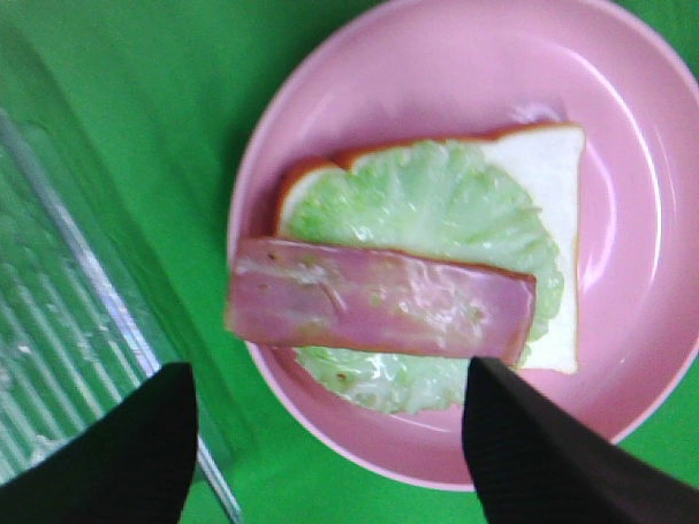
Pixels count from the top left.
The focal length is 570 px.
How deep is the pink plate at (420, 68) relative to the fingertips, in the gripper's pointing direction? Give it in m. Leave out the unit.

0.141

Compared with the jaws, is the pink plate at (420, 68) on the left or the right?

right

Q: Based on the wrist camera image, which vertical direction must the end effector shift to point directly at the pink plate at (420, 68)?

up

